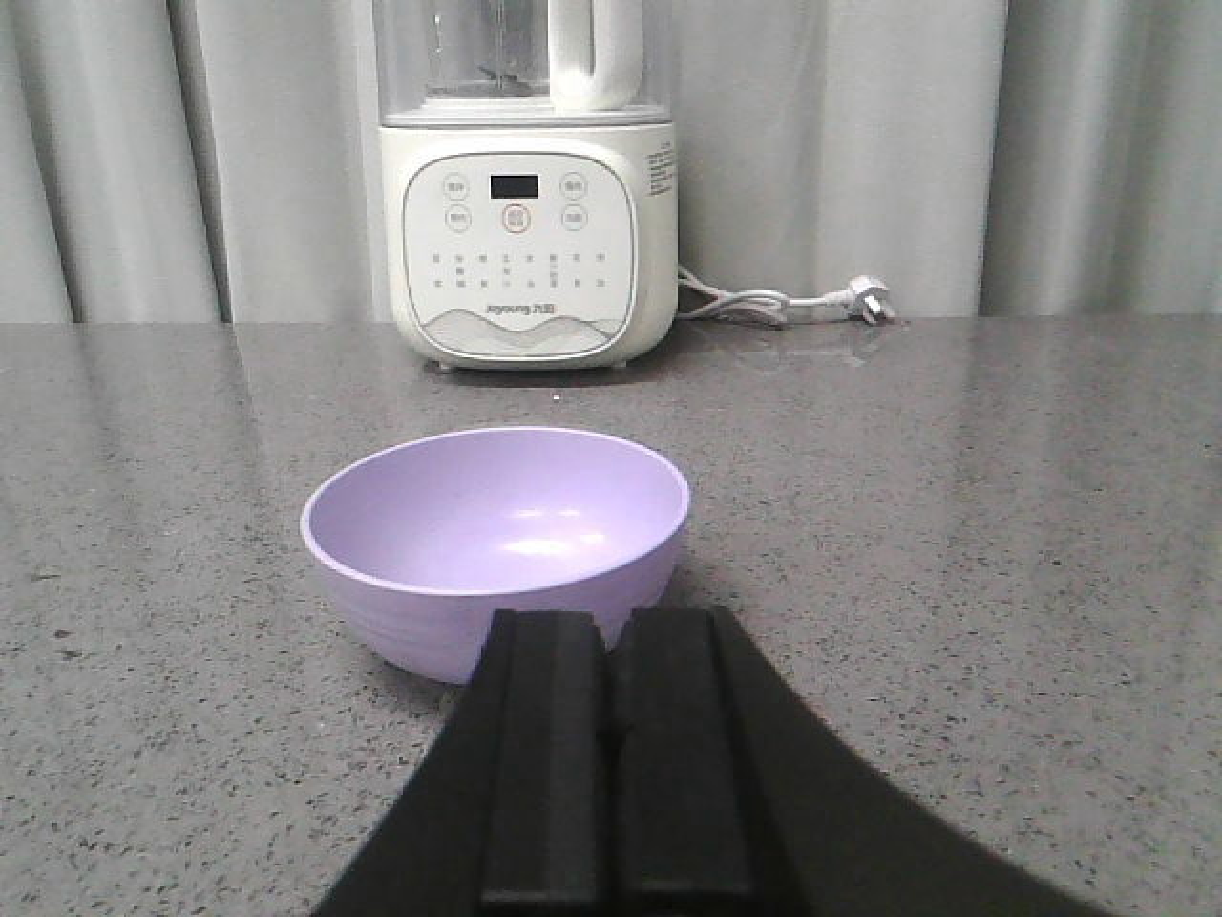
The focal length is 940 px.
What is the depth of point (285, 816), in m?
0.273
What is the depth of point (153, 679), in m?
0.337
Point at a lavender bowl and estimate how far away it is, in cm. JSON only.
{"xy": [447, 530], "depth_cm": 37.9}
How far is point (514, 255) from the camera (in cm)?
60.2
